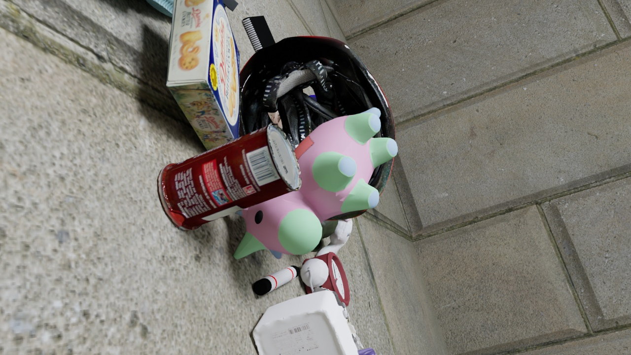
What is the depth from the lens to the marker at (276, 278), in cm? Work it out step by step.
Edges: (253, 291), (300, 269)
Physical size across the view ≈ 6.9 cm
Size in pixels = √((300 - 253)² + (291 - 269)²) = 52 px
Focal length ≈ 450 px
Depth = focal length × physical size / size in pixels = 450 × 6.9 / 52 = 59.7 cm
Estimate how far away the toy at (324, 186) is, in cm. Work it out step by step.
Edges: (234, 256), (396, 141)
Physical size across the view ≈ 23.7 cm
Size in pixels = √((396 - 234)² + (256 - 141)²) = 199 px
Depth = focal length × physical size / size in pixels = 450 × 23.7 / 199 = 53.6 cm
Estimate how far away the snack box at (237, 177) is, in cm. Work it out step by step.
Edges: (161, 204), (294, 153)
Physical size across the view ≈ 14.0 cm
Size in pixels = √((294 - 161)² + (204 - 153)²) = 142 px
Depth = focal length × physical size / size in pixels = 450 × 14.0 / 142 = 44.4 cm
